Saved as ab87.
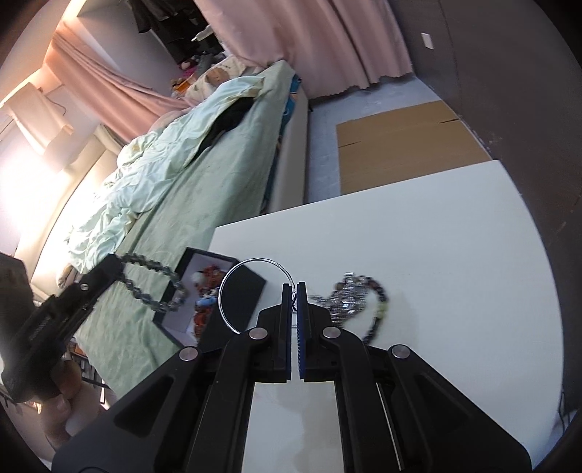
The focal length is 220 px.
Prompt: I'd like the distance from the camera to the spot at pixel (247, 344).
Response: 0.072 metres.

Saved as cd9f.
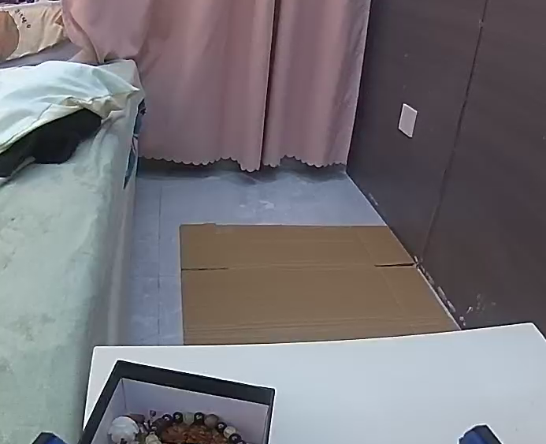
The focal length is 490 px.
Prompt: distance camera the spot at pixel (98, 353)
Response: 0.381 metres.

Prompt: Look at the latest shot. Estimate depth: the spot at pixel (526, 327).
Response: 0.469 metres.

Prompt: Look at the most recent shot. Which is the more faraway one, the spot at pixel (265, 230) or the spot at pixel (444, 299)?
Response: The spot at pixel (265, 230).

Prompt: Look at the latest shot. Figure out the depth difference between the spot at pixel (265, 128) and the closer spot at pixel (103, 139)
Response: 0.919 metres.

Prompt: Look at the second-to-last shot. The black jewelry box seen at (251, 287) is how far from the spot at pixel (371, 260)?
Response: 0.135 metres.

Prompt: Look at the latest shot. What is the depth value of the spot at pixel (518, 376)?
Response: 0.403 metres.

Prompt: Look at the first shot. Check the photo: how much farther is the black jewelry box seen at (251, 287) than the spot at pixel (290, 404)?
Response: 0.076 metres.

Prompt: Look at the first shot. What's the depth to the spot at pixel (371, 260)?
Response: 0.217 metres.

